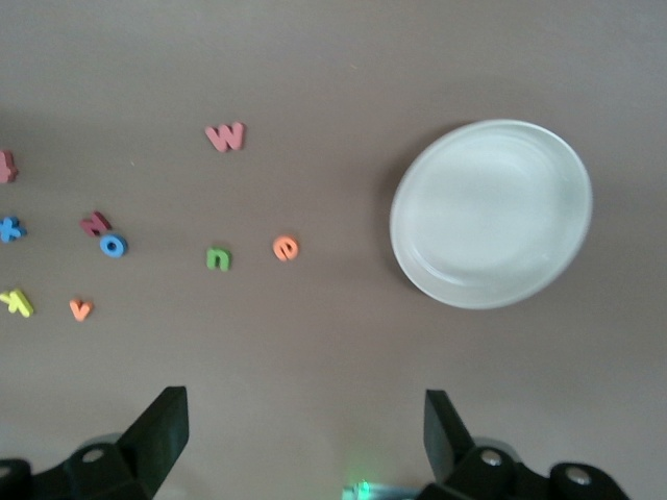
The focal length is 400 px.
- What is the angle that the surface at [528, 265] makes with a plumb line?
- approx. 66 degrees
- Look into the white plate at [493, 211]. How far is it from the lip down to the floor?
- approx. 2.1 centimeters
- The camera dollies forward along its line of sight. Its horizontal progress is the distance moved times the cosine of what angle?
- approx. 67 degrees
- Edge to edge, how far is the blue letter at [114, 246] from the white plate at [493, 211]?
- approx. 28.6 centimeters
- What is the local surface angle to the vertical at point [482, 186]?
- approx. 90 degrees
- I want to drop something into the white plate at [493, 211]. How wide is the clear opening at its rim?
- approx. 19.0 centimeters
